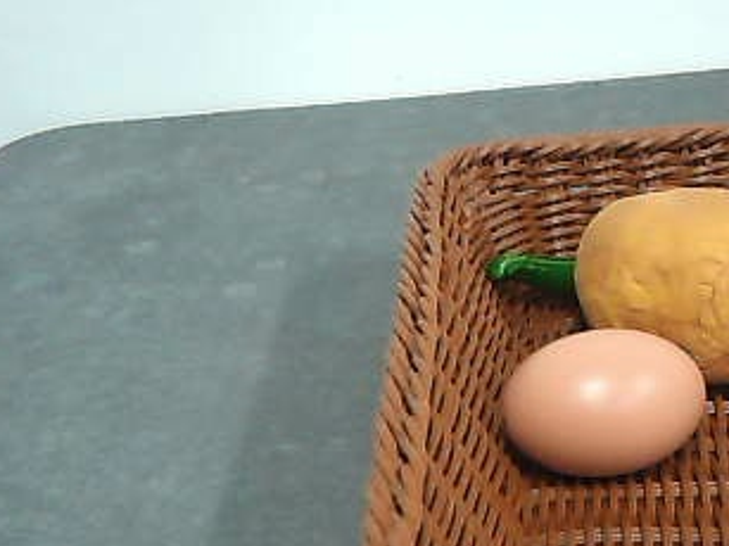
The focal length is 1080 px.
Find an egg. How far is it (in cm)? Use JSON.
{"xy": [604, 402], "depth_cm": 30.3}
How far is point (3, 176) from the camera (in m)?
0.66
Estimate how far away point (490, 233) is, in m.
0.42
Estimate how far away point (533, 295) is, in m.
0.42
